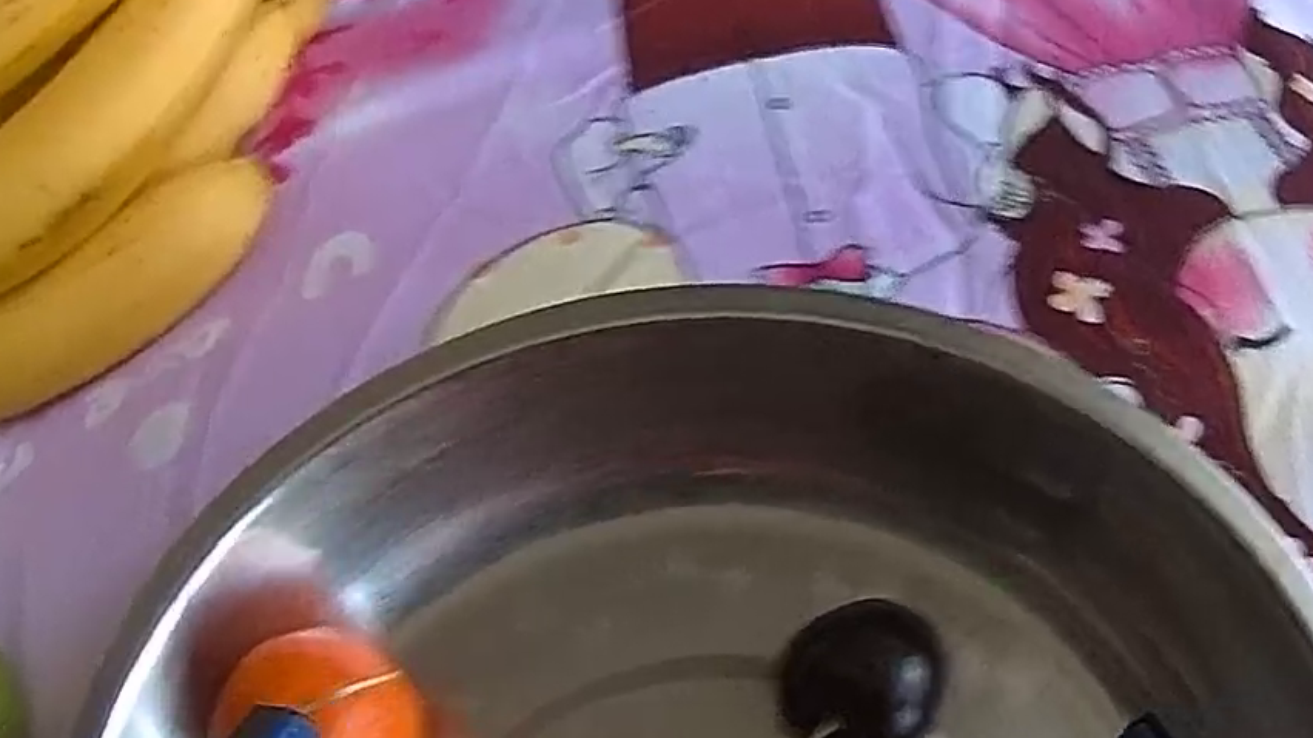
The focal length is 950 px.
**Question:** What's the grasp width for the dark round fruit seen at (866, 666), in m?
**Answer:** 0.028

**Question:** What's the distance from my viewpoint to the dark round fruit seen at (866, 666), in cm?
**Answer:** 14.7

